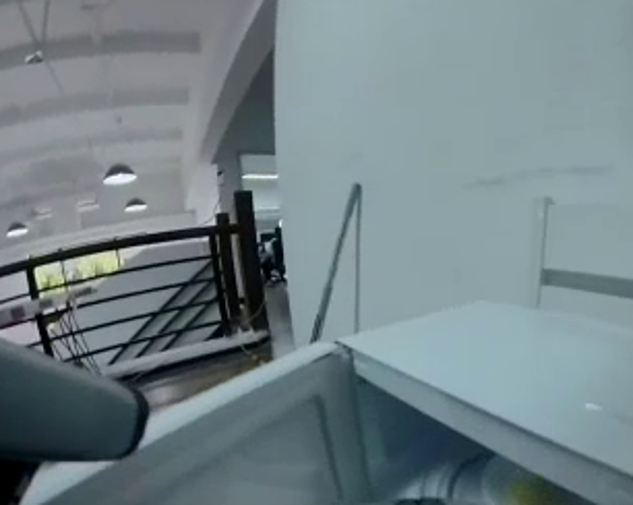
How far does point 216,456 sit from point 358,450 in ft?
0.587

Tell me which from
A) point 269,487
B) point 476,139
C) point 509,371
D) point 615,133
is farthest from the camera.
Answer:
point 476,139

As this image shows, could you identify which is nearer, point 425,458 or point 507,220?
point 425,458

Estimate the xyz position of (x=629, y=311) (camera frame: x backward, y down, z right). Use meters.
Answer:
(-0.266, 0.051, 0.393)

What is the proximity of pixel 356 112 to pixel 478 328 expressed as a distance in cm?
77.6

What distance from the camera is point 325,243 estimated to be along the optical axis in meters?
1.140

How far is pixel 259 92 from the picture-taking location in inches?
110.33

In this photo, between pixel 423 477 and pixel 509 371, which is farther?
pixel 423 477

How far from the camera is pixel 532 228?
1.399 feet

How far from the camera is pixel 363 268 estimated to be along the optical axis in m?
0.924

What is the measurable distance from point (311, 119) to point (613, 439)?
4.151ft

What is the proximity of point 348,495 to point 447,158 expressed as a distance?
0.616 meters

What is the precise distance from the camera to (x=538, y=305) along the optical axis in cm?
39.9

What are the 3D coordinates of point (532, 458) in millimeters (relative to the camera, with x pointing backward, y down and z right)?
(-120, 113, 117)

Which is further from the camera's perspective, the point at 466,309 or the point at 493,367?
the point at 466,309

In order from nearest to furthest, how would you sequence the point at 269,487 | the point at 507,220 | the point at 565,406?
the point at 565,406 < the point at 269,487 < the point at 507,220

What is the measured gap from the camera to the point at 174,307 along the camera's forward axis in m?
3.258

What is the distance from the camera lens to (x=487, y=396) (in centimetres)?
16.8

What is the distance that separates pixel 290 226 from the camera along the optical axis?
1.459 m

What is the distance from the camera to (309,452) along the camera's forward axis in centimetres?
29.1

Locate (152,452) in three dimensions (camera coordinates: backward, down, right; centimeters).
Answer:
(-19.1, 12.6, -12.4)

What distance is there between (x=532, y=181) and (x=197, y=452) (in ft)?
1.819

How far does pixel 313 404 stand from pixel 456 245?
43.9 centimetres
